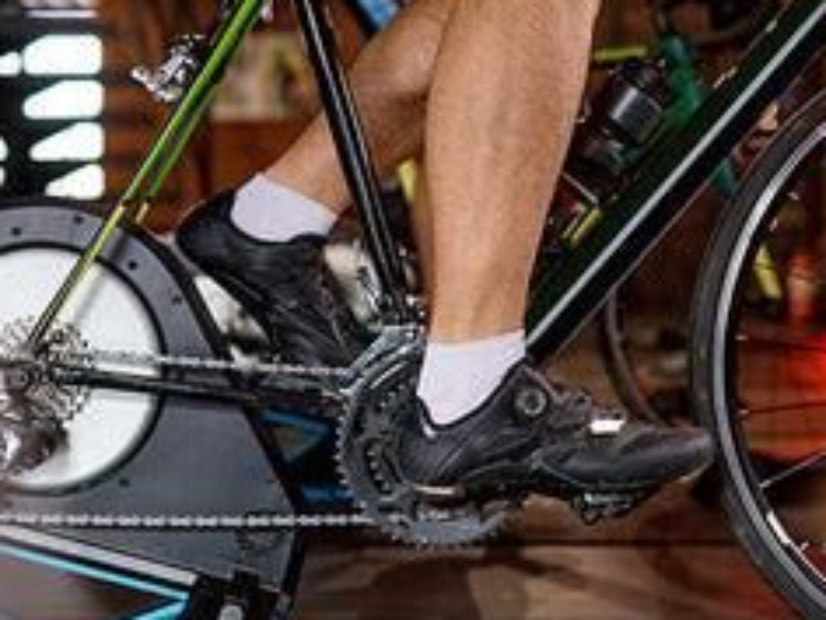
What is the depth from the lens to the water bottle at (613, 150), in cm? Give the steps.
Edges: (672, 58), (549, 232)
Real span across the line of sight: about 27.8 cm
Apparent span = sqrt((672 - 549)^2 + (232 - 58)^2) = 213 px
Focal length: about 1320 px
Distance from the camera = focal length * real span / apparent span = 1320 * 27.8 / 213 = 172.3 cm
